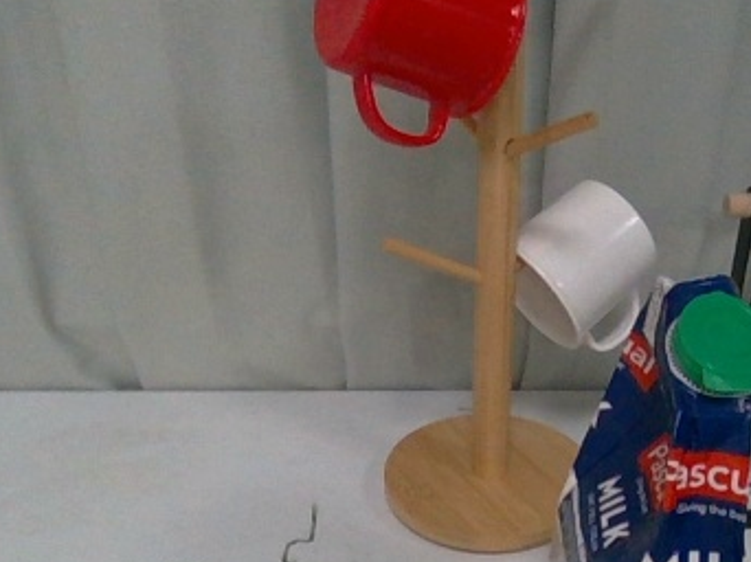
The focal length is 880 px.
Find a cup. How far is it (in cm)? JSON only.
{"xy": [587, 253], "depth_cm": 46.5}
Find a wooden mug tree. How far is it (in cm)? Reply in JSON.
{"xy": [475, 479], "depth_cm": 52.7}
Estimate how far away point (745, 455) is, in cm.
27.6
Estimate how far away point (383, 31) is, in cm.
35.0
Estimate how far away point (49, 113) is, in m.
0.500
